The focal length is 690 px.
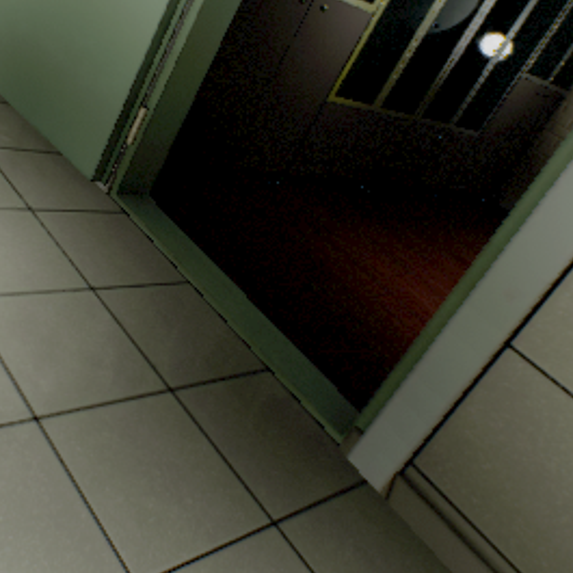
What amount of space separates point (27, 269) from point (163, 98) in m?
1.03

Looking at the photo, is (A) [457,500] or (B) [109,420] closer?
(B) [109,420]

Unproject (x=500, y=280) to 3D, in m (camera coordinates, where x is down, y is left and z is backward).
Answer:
(-0.03, -0.57, -2.08)

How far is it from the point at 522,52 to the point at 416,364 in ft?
13.2

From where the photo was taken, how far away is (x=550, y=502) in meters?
2.08

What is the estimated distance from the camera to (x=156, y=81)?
2.87 metres

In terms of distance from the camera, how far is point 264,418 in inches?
92.3

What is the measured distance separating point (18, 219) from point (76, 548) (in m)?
1.39

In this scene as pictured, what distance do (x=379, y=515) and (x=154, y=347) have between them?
0.86m

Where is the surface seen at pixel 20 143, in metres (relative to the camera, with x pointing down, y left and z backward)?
(-0.67, 1.26, -3.05)

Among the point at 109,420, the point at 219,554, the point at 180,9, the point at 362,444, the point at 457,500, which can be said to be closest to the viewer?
the point at 219,554

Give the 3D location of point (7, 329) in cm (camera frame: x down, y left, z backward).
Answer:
(13, 85, -200)

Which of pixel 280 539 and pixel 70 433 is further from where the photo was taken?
pixel 280 539

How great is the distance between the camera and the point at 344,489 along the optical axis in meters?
2.27

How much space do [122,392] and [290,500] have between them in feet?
1.89

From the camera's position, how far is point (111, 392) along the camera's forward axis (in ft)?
6.68

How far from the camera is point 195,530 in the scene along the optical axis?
1803 mm

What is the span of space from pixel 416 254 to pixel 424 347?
95.7 inches

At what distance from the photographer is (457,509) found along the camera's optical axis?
2.23 metres

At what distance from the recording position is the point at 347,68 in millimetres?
4063

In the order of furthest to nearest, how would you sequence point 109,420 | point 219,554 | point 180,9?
point 180,9
point 109,420
point 219,554

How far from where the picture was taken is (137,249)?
2.81 m

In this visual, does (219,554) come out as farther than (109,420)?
No
